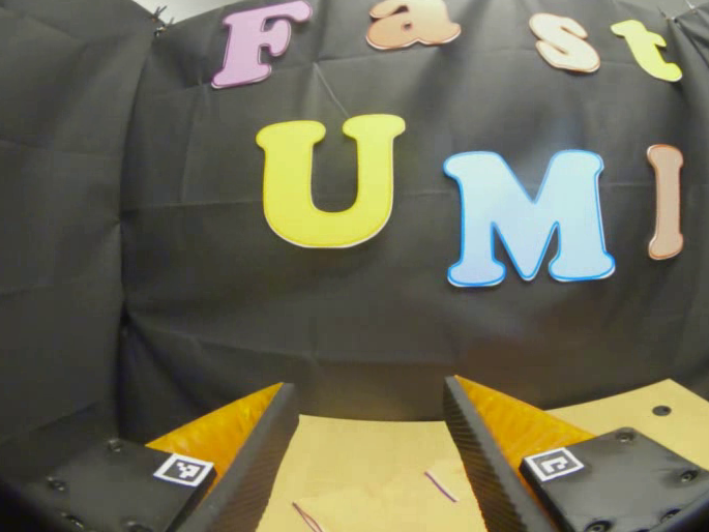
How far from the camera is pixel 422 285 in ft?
2.35

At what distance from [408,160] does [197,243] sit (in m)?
0.60

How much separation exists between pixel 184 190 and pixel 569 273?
1034 millimetres

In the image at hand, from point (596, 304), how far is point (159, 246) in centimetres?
117.9

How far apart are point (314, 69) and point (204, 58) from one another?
0.47 m

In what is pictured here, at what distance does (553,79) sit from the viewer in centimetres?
64.8

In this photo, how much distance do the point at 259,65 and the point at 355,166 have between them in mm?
535

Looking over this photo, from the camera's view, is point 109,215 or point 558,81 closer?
point 558,81

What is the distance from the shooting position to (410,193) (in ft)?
2.38

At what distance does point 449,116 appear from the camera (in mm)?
717

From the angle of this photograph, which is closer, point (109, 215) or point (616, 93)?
point (616, 93)

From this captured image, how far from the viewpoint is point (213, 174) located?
82.0 centimetres

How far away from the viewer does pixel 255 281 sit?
790 mm

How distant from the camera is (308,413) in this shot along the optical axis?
0.76 m

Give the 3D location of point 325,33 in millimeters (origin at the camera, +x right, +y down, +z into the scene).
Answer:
(-102, -813, 789)

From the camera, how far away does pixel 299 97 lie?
0.79 m

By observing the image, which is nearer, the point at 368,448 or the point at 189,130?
the point at 368,448

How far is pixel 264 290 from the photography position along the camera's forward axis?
786 mm

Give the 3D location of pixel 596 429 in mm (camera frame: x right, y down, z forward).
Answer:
(530, 442, 509)

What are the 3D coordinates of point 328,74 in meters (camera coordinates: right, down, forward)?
(-0.080, -0.604, 0.778)

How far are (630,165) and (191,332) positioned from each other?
1289 millimetres
